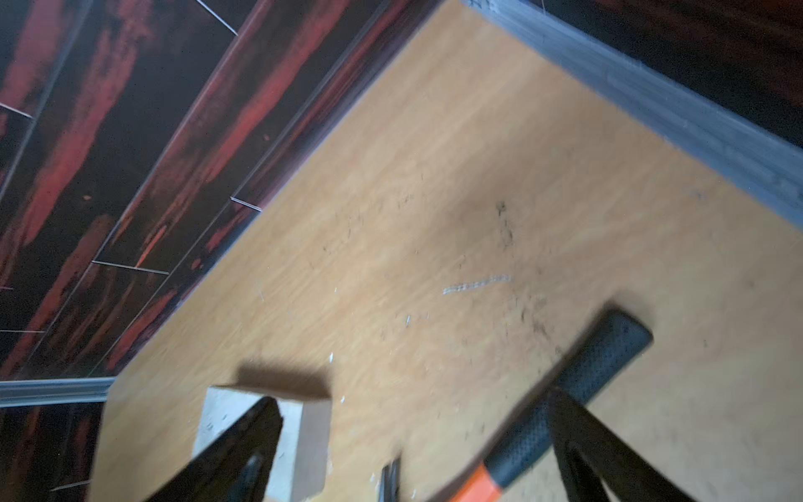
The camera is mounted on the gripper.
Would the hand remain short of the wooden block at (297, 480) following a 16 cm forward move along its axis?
no
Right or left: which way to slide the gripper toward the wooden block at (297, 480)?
left
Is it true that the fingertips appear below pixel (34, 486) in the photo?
no
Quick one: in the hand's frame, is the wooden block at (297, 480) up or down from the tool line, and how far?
20.9 cm down
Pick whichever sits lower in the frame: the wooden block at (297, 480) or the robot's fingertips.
the wooden block at (297, 480)
